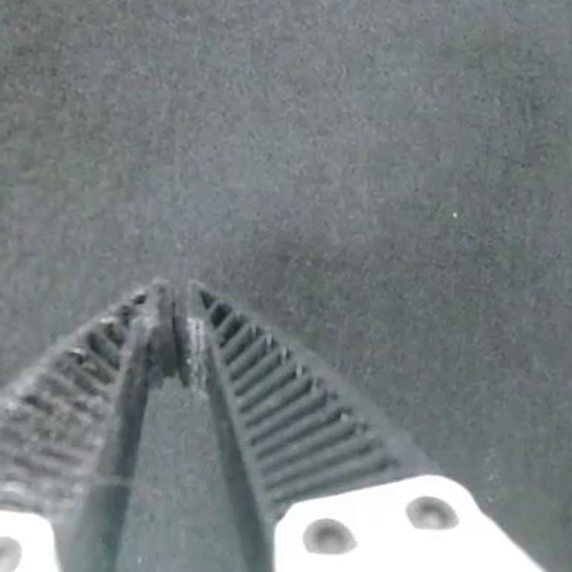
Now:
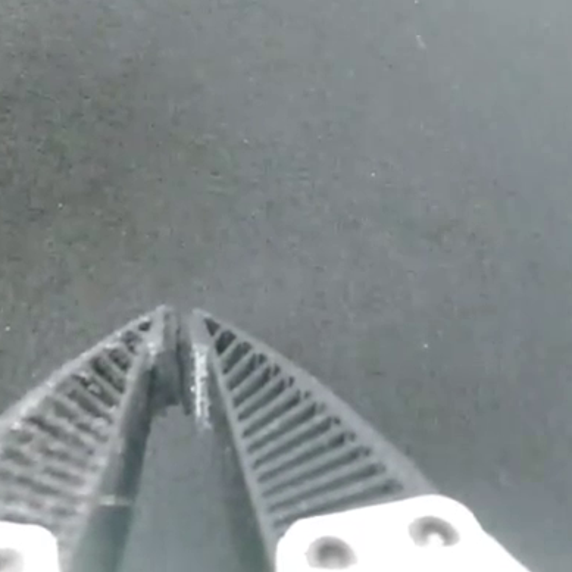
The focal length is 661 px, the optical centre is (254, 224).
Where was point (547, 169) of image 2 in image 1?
out of view
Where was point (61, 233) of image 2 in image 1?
out of view
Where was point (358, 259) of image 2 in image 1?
[372, 113]
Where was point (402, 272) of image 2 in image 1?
[428, 124]
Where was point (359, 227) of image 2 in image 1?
[375, 70]
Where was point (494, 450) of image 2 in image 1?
[529, 327]
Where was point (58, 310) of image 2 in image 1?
[5, 221]
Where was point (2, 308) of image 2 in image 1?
out of view
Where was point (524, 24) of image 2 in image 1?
out of view
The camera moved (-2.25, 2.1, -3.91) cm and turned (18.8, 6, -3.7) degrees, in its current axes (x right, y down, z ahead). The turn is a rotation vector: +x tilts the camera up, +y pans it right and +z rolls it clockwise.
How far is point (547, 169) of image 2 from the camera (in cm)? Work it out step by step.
Match in image 1: out of view, so can't triangulate
Depth ≈ 29.3 cm
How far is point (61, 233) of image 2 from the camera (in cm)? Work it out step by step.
Match in image 1: out of view, so can't triangulate
Depth ≈ 19.5 cm
